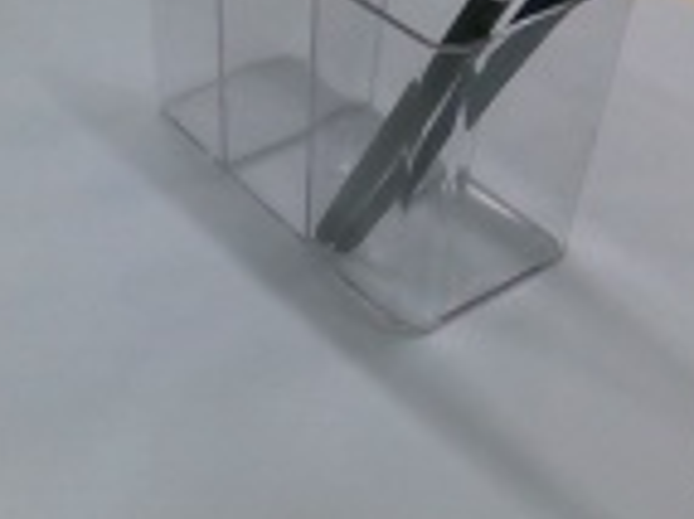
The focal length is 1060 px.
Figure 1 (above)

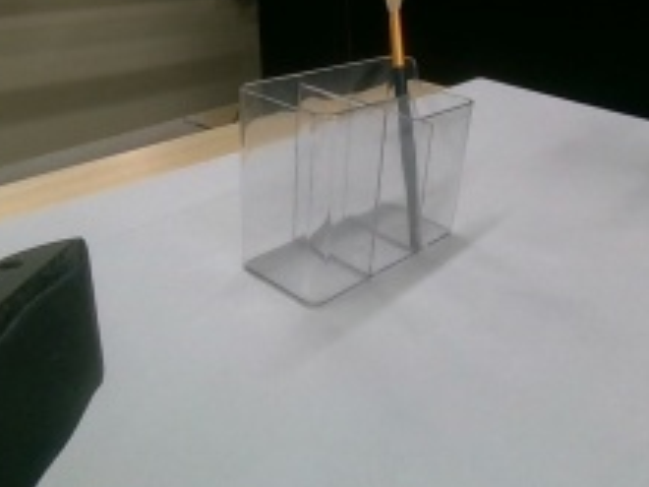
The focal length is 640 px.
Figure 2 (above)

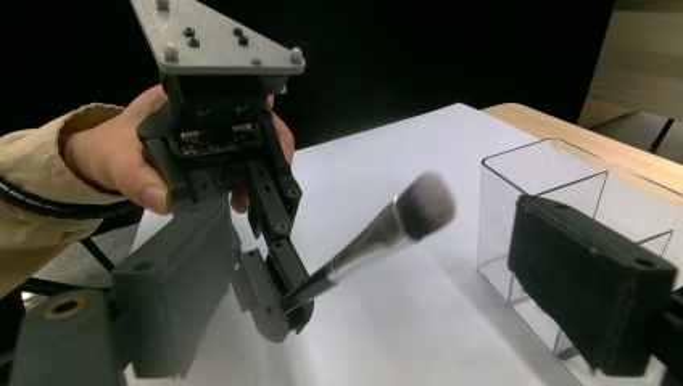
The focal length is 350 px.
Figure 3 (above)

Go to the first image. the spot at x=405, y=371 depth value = 26.5 cm.
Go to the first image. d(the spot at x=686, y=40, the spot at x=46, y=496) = 26.7 cm.
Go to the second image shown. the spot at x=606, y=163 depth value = 51.8 cm.
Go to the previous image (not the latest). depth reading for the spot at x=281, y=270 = 32.9 cm.
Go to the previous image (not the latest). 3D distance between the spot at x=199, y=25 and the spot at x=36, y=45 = 47.0 cm.
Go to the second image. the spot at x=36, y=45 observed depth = 146.8 cm.
